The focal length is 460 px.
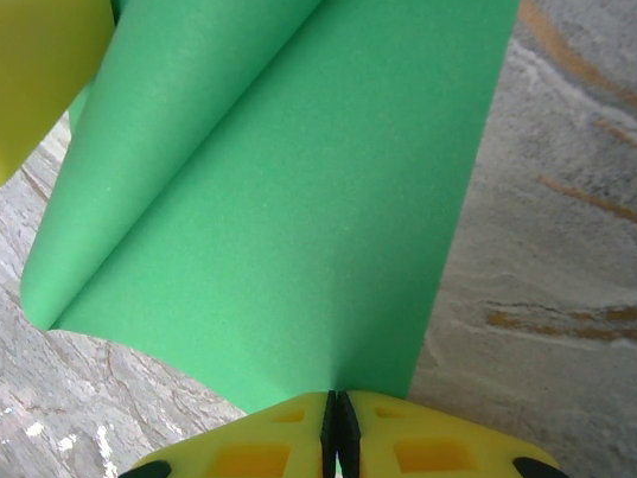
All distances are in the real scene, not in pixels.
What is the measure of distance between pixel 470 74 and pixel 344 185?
0.03 meters

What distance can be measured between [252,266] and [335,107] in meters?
0.04

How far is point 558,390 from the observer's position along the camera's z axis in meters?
0.07

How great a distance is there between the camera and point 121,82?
0.07 m

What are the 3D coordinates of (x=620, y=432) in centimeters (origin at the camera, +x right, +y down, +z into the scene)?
(4.3, 2.8, 6.4)

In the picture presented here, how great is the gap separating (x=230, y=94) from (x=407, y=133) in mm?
29

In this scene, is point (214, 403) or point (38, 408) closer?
point (214, 403)

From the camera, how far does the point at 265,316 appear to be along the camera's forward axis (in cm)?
9.6

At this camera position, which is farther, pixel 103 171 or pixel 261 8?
pixel 103 171

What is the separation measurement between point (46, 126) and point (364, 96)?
0.06 m

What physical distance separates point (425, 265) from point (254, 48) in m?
0.04

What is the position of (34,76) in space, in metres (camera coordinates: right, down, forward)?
(-0.047, -0.027, 0.078)

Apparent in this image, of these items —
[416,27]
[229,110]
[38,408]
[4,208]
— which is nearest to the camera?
[416,27]

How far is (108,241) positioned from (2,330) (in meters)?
0.12

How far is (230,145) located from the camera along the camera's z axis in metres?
0.08

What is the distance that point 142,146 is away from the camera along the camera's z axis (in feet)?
0.26

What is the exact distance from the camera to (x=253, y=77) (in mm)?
73

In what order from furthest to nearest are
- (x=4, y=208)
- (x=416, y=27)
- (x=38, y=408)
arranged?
(x=38, y=408)
(x=4, y=208)
(x=416, y=27)

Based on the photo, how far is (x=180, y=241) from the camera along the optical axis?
3.99 inches

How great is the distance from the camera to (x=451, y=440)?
0.224 feet

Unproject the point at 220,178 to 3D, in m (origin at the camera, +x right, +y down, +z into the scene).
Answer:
(-0.019, -0.011, 0.089)

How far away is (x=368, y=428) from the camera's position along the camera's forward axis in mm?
72

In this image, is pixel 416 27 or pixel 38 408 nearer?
pixel 416 27
